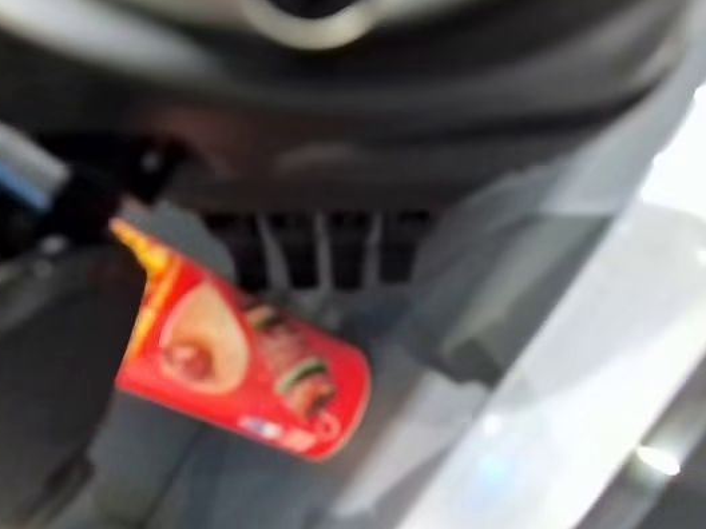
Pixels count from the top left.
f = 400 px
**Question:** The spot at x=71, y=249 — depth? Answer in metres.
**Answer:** That's 0.07 metres.

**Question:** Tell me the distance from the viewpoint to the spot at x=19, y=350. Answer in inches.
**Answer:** 3 inches from the camera.

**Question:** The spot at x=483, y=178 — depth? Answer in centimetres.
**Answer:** Estimated at 7 centimetres.

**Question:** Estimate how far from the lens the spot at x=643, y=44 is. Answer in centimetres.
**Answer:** About 5 centimetres.

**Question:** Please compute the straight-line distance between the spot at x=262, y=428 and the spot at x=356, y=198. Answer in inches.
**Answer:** 6 inches or so.

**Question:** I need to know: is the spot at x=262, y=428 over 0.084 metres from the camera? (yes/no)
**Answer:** yes

